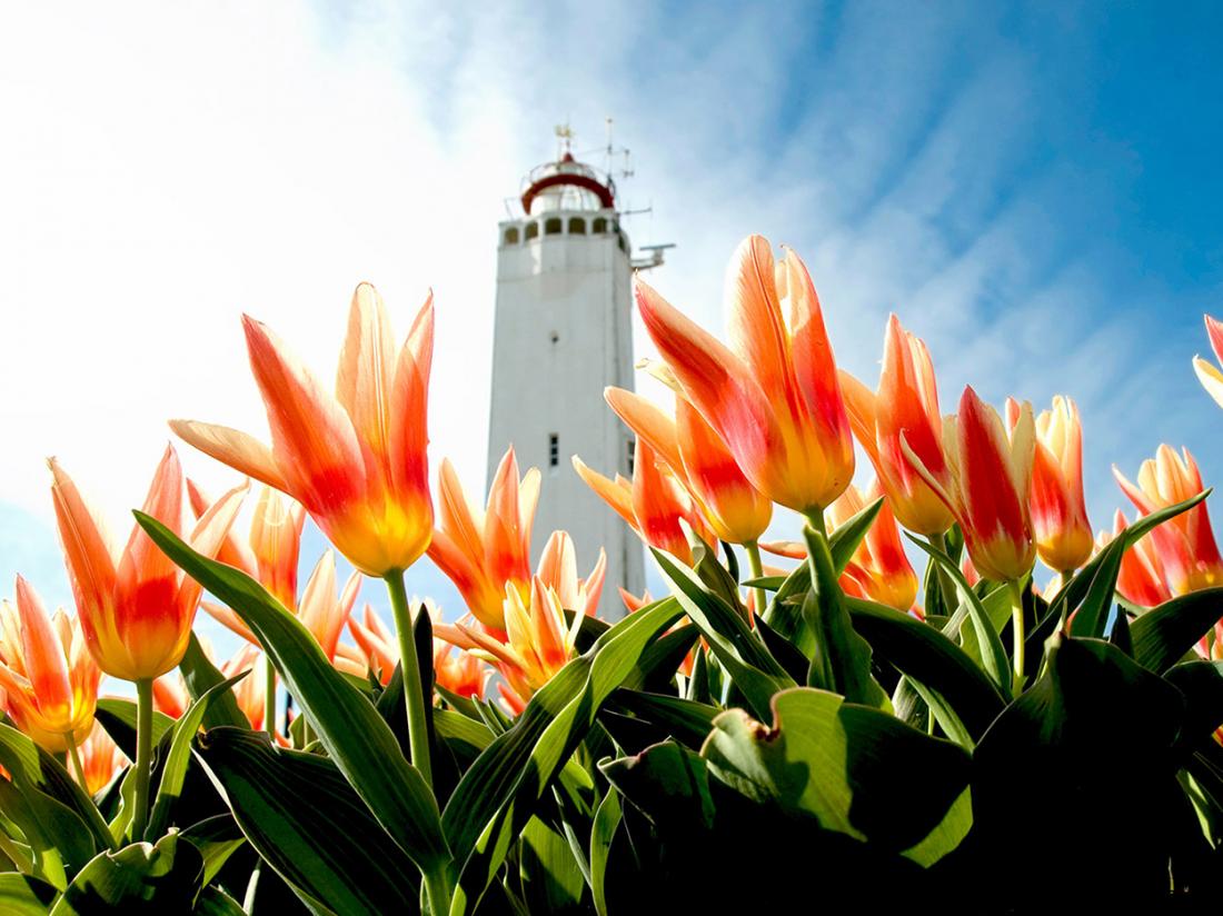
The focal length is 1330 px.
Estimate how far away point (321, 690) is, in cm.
31.5
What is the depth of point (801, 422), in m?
0.366
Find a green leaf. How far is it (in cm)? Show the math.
Location: (327, 706)
Endpoints: (141, 513), (449, 857)
Size in pixels = √((449 − 141)² + (857 − 513)²) = 462 px
Physical size ≈ 10.8 cm
Depth = focal length × physical size / size in pixels = 1330 × 10.8 / 462 = 31.1 cm
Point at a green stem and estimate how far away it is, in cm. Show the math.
Location: (411, 675)
Endpoints: (394, 570), (428, 785)
Size in pixels = √((428 − 394)² + (785 − 570)²) = 218 px
Physical size ≈ 5.4 cm
Depth = focal length × physical size / size in pixels = 1330 × 5.4 / 218 = 32.9 cm
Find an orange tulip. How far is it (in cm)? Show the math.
Location: (344, 436)
Endpoints: (354, 294), (386, 575)
Size in pixels = √((386 − 354)² + (575 − 294)²) = 283 px
Physical size ≈ 7.5 cm
Depth = focal length × physical size / size in pixels = 1330 × 7.5 / 283 = 35.2 cm
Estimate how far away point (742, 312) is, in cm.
36.8
